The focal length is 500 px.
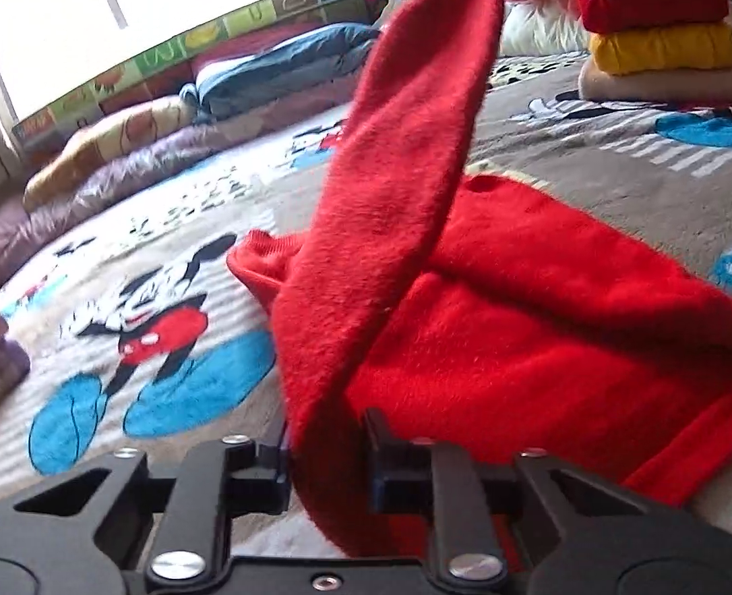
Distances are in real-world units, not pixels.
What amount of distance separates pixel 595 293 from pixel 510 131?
0.365 meters

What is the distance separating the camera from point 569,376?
0.199m

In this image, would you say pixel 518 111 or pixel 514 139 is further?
pixel 518 111

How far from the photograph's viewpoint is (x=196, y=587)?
0.055 meters

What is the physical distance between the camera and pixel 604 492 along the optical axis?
0.254 ft

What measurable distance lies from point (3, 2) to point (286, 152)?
1.537 metres

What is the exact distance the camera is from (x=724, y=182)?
11.36 inches

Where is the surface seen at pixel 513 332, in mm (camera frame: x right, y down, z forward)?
(72, 17, 236)

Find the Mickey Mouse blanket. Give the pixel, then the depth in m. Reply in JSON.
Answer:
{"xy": [164, 340], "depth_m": 0.369}

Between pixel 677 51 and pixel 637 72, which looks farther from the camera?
pixel 637 72

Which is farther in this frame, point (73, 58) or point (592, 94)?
point (73, 58)

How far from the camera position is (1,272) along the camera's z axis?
118.9 cm

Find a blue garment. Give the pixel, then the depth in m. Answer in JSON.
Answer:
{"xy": [272, 64], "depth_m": 1.237}

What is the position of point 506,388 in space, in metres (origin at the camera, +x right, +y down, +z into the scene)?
(0.060, 0.039, 0.207)

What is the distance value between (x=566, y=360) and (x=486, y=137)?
39.0cm

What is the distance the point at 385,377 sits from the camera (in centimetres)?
23.9

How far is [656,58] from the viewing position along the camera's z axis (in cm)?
45.1

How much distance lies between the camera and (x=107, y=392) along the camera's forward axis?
1.075 ft

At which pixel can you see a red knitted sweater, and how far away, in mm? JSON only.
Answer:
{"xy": [540, 340], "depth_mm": 225}

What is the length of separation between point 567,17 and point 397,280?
3.289 ft
